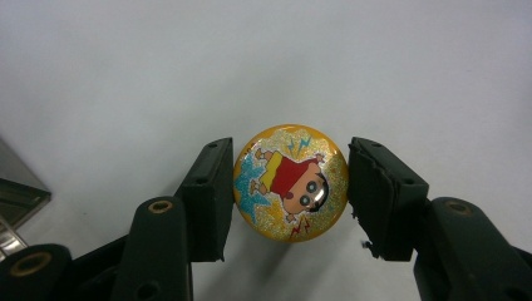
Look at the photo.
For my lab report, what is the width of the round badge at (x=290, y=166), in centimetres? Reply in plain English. The round badge at (x=290, y=166) is roughly 3.7 cm across.
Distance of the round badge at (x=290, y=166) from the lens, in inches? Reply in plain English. The round badge at (x=290, y=166) lies at roughly 3.5 in from the camera.
